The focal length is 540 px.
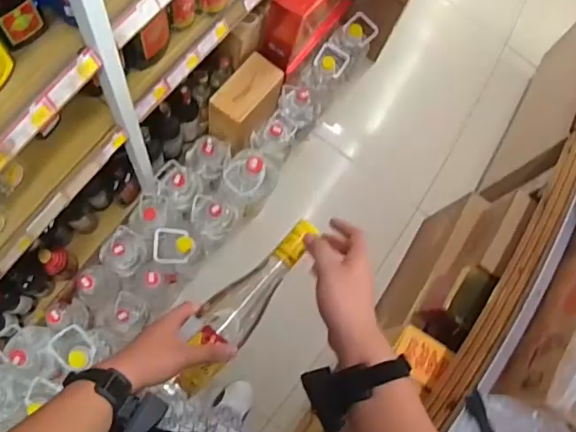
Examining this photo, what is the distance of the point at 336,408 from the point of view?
0.535m

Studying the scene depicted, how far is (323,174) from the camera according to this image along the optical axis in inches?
73.28

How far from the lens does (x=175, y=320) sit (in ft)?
2.067

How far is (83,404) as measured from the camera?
0.493 meters

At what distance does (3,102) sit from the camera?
64.4 centimetres

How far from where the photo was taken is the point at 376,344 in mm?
512

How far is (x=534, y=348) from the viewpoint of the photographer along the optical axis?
0.799m

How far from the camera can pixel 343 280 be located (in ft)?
1.771

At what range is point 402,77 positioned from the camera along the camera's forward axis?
302.1 cm
